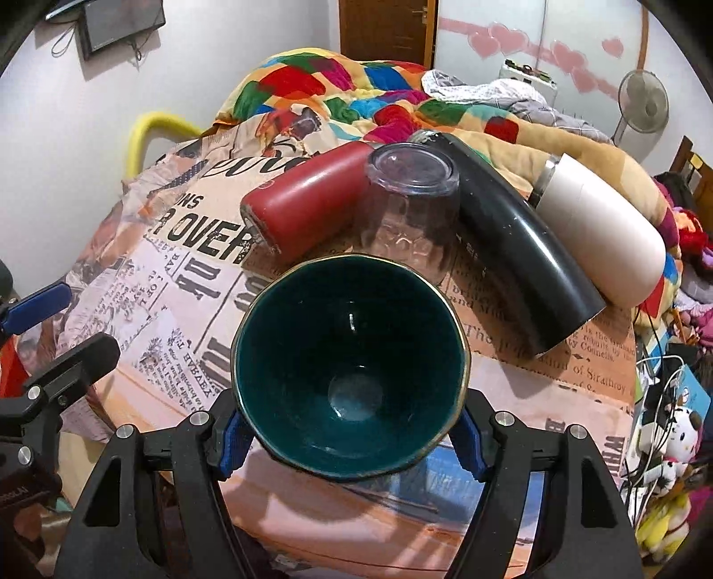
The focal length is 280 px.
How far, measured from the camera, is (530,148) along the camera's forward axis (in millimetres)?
420

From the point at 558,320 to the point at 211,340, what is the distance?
0.223 metres

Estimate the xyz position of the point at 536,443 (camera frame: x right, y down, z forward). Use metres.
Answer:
(0.059, 0.047, 0.062)

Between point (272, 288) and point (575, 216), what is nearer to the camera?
point (272, 288)

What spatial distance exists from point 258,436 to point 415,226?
12.5 centimetres

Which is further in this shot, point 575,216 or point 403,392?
point 575,216

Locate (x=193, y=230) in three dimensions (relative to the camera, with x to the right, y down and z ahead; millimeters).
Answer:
(-159, -66, 247)

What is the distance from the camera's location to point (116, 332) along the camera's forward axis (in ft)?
0.615

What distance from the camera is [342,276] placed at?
10.1cm

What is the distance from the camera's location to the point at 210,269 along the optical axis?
216 mm

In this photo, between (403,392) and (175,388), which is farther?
(175,388)

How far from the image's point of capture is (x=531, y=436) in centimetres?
6.1

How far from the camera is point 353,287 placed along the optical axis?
0.344 feet

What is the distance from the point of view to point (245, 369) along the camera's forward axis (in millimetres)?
82

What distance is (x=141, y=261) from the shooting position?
0.232 meters

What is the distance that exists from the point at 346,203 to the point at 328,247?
4.1 centimetres

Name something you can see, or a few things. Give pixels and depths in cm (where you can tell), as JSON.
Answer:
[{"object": "dark teal cup", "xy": [352, 361], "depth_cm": 13.2}, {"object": "upside-down clear glass", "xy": [409, 209]}, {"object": "red bottle", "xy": [307, 205], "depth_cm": 17.3}, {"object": "white flask", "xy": [602, 222]}, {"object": "black flask", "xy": [516, 250], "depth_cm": 14.0}]

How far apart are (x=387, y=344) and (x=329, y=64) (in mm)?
860
